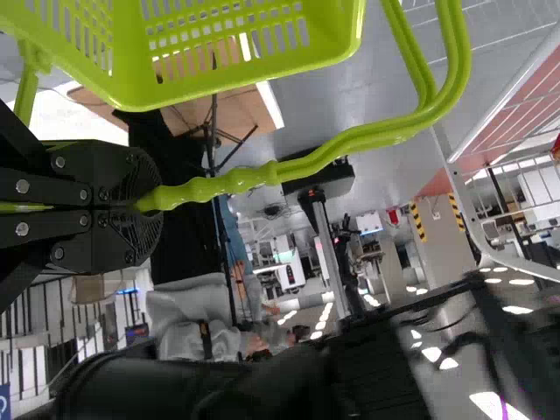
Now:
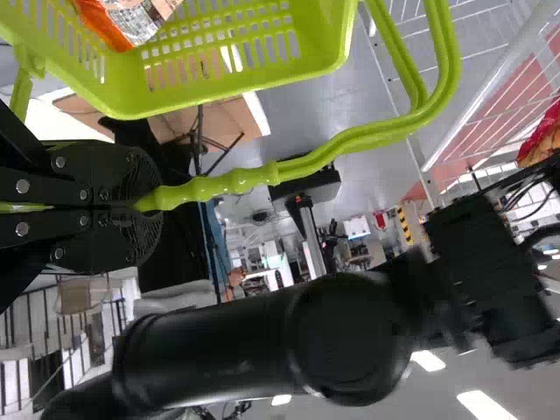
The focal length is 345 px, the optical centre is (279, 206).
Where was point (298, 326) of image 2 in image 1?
moved
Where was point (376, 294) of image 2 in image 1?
moved
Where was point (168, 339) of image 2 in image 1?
moved
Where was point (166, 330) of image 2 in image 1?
moved
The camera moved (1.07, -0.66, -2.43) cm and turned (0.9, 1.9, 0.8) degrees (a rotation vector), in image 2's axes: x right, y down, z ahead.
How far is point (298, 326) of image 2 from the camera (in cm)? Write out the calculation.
Match in image 1: it moved, so can't triangulate
Estimated depth ≈ 20.7 cm
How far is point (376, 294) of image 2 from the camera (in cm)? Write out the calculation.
Match in image 1: it moved, so can't triangulate
Estimated depth ≈ 21.4 cm
